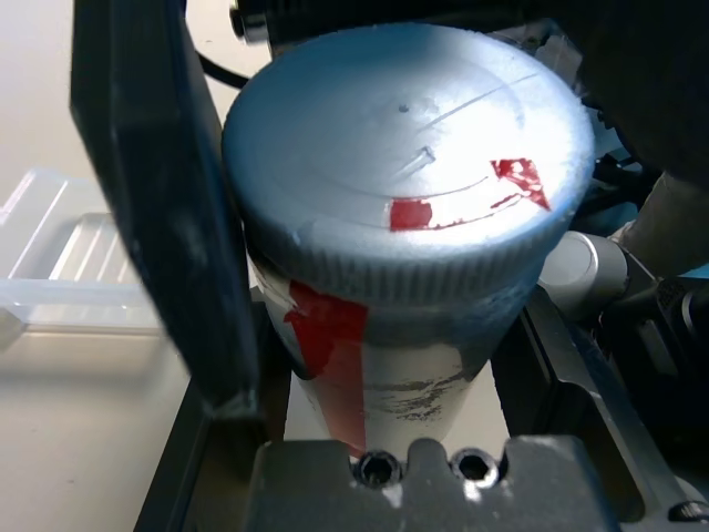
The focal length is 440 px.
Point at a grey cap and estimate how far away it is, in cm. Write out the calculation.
Pixel: (410, 161)
Opposite edges: (231, 183), (593, 144)
Size in pixels = √((593 − 231)² + (183 − 144)²) = 364 px
Real size ≈ 5.9 cm
Depth = focal length × real size ÷ size in pixels = 440 × 5.9 ÷ 364 = 7.1 cm
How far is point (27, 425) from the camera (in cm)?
21.0
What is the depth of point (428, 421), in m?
0.11
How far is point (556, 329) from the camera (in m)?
0.10
